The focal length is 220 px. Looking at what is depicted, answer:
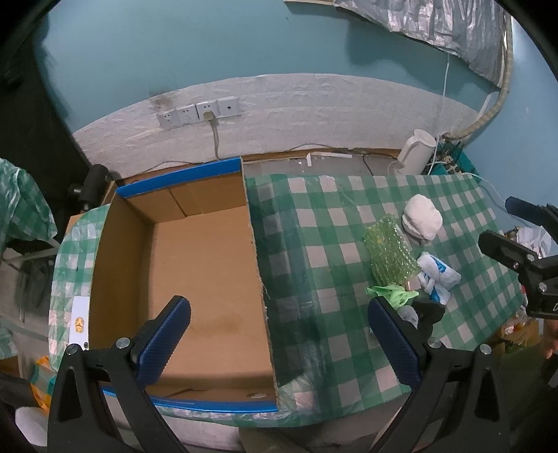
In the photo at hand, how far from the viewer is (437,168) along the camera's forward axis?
793 millimetres

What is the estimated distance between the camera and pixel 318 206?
363 millimetres

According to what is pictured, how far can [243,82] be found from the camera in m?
0.614

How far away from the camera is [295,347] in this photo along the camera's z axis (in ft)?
0.840

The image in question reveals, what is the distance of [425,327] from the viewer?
0.235 m

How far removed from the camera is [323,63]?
562mm

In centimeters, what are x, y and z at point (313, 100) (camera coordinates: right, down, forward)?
(13.9, -52.4, 70.3)

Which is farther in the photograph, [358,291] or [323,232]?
[323,232]

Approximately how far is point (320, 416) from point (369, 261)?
24.9cm

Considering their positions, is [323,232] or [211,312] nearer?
[211,312]

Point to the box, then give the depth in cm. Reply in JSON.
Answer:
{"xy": [205, 278], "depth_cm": 31.4}

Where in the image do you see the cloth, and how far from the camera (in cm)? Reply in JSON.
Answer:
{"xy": [313, 244], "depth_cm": 32.5}

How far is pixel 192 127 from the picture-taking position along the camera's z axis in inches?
29.35

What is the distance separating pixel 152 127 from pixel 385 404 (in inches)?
42.51

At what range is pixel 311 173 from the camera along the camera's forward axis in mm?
909

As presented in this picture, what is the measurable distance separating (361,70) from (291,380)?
36.35 inches

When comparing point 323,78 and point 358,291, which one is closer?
point 358,291

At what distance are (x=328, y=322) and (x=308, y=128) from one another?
2.633 feet

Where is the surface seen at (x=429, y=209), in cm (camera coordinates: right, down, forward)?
(26.0, -4.3, 29.7)
